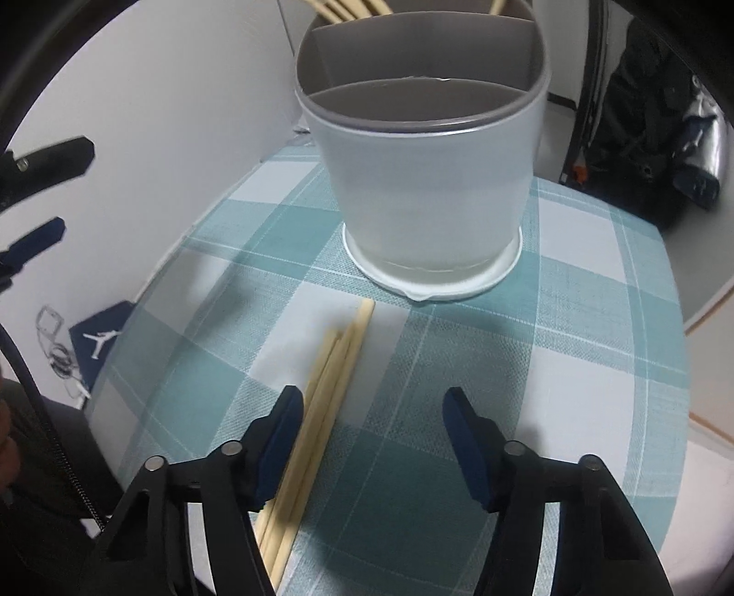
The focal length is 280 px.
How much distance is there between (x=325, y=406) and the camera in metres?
0.134

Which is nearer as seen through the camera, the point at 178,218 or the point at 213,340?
the point at 213,340

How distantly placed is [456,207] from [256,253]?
0.522ft

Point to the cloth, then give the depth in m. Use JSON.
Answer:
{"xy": [574, 367], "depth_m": 0.126}

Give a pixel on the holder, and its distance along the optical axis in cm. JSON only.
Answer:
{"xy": [431, 193], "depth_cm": 9.6}

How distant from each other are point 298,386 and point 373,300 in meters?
0.065

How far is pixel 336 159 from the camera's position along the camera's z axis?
10.1cm

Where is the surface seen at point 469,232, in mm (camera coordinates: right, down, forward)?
(41, -37, 113)

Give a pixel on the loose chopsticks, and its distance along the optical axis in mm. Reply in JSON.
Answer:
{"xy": [321, 413], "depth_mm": 132}

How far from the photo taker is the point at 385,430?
0.126m

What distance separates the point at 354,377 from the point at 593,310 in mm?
153

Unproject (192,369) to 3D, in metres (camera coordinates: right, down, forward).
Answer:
(-0.119, 0.033, 0.156)

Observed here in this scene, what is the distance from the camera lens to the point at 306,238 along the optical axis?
0.660 feet

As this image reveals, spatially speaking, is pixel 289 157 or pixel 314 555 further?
pixel 289 157

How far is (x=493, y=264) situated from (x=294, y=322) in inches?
4.68

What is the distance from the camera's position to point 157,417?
14.0cm

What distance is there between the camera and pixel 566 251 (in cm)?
16.5

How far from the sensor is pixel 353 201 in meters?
0.120

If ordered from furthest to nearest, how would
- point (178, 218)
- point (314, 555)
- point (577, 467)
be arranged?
point (178, 218) → point (314, 555) → point (577, 467)

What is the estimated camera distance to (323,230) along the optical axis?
0.667 ft
